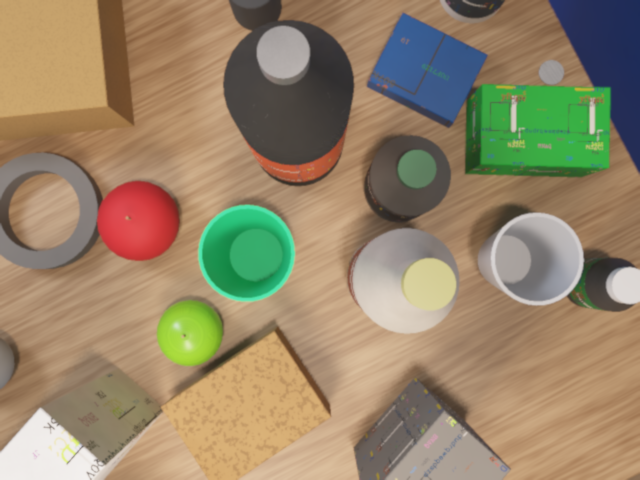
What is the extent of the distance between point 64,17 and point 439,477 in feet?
1.582

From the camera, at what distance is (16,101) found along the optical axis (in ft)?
2.140

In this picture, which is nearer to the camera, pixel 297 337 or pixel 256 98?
pixel 256 98

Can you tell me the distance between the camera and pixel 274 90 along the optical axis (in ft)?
1.523

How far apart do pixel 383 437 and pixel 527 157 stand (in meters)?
0.273

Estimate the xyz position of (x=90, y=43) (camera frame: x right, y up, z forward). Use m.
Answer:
(-0.195, 0.167, 0.654)

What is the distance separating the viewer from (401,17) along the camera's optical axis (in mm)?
724

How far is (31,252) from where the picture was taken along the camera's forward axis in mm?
720

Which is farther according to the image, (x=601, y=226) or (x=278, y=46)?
(x=601, y=226)

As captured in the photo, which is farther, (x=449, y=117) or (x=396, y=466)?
(x=449, y=117)

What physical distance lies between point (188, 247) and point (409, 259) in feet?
1.007

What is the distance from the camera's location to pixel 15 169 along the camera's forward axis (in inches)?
28.46

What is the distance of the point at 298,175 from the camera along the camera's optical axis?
2.157 feet

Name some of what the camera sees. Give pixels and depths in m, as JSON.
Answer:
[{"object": "bottle", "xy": [291, 99], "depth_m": 0.470}]

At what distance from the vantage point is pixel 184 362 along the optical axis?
2.286 ft

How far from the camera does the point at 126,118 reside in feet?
2.352

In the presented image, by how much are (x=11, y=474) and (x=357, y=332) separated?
1.097ft

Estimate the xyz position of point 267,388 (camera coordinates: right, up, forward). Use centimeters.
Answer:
(-4.6, -13.1, 68.0)
